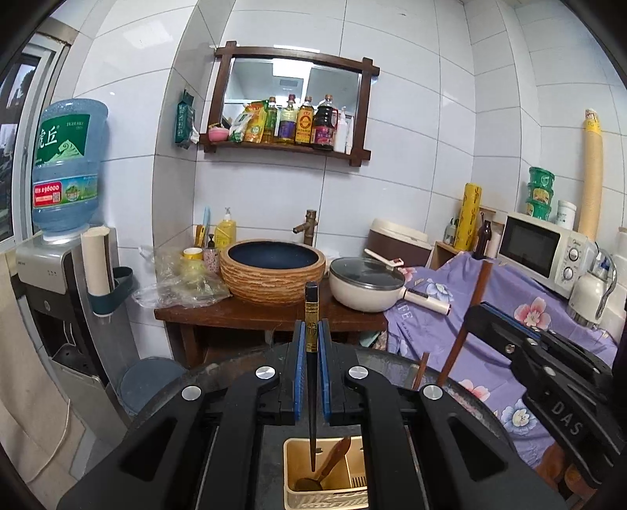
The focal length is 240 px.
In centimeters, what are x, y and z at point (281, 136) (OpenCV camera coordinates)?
(-12.8, -52.2, 87.9)

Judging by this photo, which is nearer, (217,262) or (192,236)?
(217,262)

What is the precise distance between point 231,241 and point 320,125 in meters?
0.623

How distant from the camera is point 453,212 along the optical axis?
1.210m

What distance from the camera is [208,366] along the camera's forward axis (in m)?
0.489

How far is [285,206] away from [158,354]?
85.2cm

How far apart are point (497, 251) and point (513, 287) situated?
0.245m

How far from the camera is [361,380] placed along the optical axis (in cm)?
7.4

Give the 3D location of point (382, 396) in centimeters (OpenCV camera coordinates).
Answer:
(2.2, 4.2, 6.7)

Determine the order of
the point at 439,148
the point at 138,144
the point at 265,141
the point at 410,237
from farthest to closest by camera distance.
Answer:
the point at 439,148 > the point at 410,237 > the point at 265,141 > the point at 138,144

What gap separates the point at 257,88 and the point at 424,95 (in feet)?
2.836

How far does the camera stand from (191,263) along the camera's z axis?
2.560ft

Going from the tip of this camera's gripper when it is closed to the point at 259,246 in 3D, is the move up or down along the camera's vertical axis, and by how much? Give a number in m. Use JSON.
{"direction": "up", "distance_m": 0.109}

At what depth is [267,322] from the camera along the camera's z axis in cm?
71.8

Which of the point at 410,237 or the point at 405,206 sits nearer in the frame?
the point at 410,237

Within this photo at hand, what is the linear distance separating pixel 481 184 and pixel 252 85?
51.41 inches

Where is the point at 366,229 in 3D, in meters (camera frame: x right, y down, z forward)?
(0.263, -0.172, 1.166)

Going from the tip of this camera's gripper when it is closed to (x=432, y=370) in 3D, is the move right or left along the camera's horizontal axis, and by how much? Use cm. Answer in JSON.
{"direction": "right", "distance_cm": 32.4}

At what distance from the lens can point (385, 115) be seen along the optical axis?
98.1cm

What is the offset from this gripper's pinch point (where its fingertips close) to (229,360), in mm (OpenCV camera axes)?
(-202, 197, 392)

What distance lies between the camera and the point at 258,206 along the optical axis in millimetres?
1051

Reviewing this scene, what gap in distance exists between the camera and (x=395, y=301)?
815 mm

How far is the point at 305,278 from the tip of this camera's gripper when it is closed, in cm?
62.6

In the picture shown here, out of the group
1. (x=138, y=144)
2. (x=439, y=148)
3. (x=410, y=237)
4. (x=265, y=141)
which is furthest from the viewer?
(x=439, y=148)

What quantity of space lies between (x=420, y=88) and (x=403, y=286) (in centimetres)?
106.0

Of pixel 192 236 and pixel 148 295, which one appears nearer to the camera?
pixel 148 295

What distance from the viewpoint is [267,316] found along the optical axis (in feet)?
2.402
